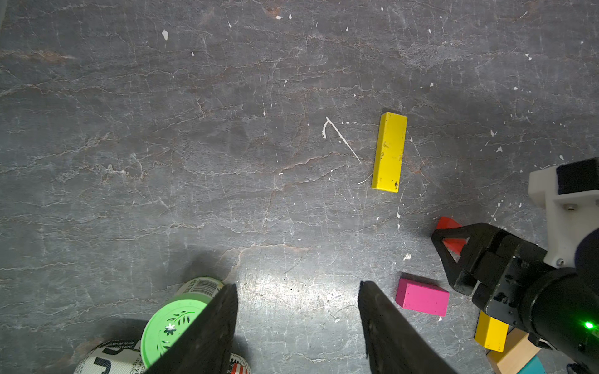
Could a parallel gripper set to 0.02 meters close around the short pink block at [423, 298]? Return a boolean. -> False
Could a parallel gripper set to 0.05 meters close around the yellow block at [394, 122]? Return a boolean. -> True
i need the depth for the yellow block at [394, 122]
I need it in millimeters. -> Relative to the camera, the yellow block at [394, 122] sits at a depth of 253 millimeters.
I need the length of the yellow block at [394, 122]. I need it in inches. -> The overall length of the yellow block at [394, 122] works out to 3.5 inches.
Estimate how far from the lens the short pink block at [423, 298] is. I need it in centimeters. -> The distance from the camera to the short pink block at [423, 298] is 25.2 centimeters.
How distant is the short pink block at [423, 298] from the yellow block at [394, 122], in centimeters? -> The short pink block at [423, 298] lies at a distance from the yellow block at [394, 122] of about 20.1 centimeters.
